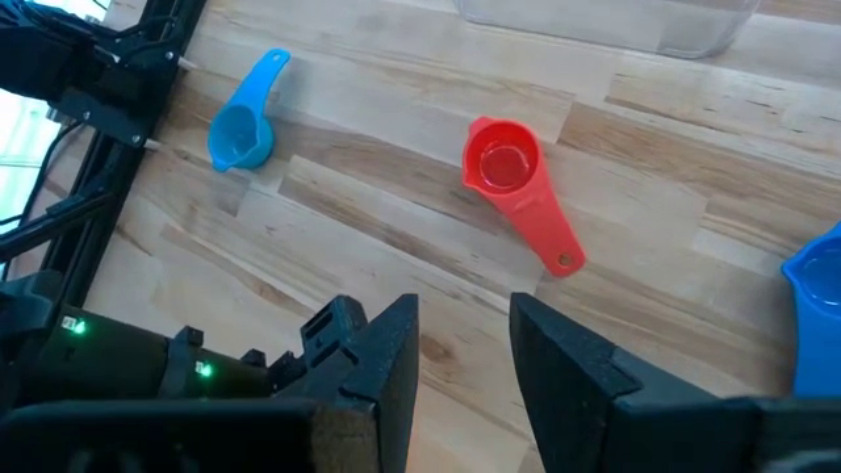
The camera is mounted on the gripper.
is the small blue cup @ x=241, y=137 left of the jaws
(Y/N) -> Y
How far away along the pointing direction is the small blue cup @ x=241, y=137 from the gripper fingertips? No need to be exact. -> Close to 36 centimeters.
